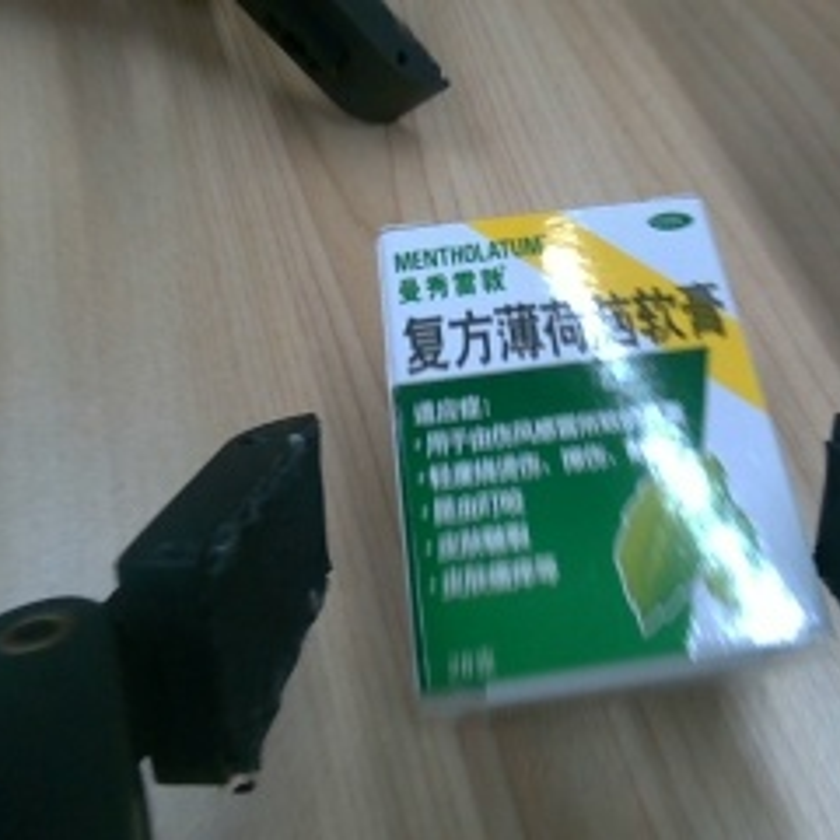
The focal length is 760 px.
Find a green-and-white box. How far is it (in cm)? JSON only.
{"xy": [607, 554], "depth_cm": 8.6}
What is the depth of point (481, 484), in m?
0.089
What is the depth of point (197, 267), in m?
0.159
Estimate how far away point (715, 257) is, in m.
0.100
